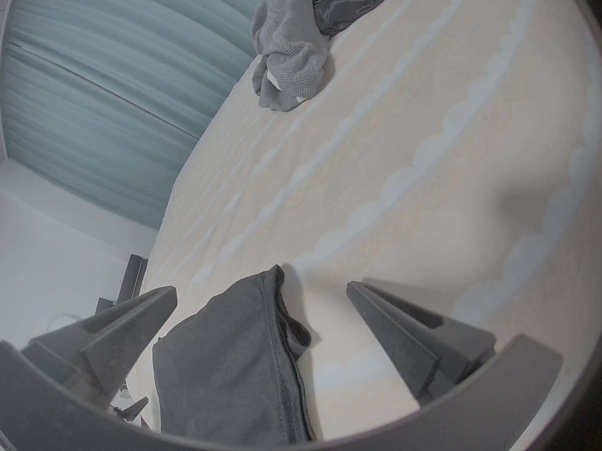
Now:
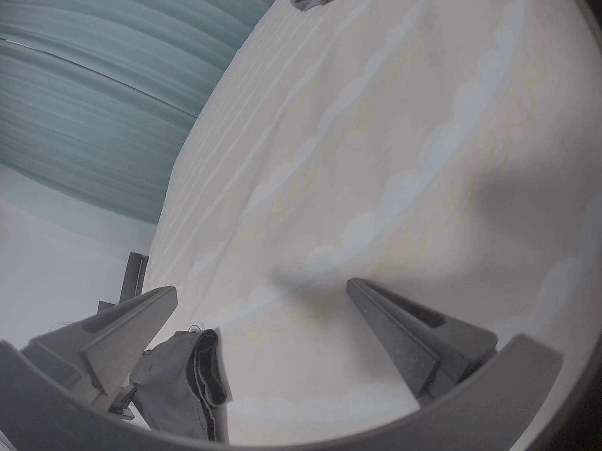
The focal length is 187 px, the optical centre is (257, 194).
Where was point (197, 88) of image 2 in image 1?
[198, 109]
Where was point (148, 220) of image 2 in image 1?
[149, 224]
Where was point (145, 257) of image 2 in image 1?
[144, 260]
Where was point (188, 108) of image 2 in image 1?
[187, 128]
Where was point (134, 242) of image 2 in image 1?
[134, 244]
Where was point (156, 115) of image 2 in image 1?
[158, 131]
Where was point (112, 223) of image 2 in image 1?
[115, 225]
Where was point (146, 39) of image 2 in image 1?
[150, 62]
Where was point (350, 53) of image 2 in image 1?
[245, 204]
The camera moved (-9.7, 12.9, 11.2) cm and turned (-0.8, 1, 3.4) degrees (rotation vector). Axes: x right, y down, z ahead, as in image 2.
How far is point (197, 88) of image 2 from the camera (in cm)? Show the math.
Same point in image 1: (198, 109)
Lens distortion: too large to triangulate
Estimated depth ≈ 125.6 cm
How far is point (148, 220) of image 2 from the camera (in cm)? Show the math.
Same point in image 1: (149, 224)
Lens distortion: too large to triangulate
Estimated depth ≈ 225.7 cm
